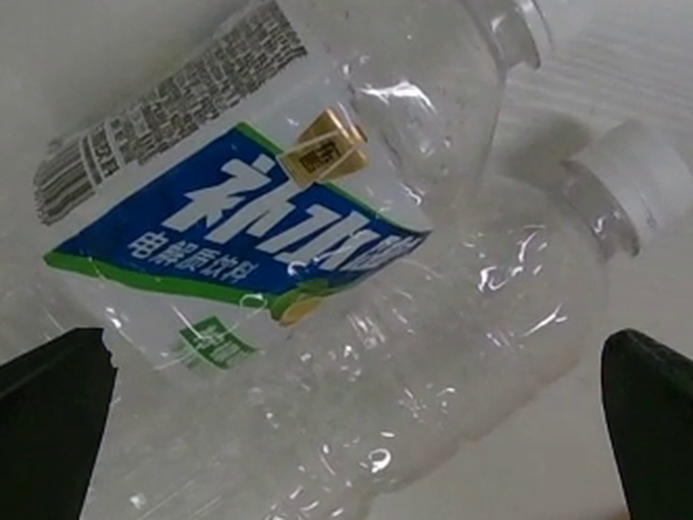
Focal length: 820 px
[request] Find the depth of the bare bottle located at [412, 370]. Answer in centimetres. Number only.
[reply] 25.6
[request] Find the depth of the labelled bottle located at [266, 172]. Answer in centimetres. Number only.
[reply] 16.5
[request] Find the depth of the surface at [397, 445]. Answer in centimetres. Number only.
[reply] 26.7
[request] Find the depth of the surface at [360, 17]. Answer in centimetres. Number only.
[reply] 16.7
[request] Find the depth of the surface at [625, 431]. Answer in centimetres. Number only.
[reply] 13.5
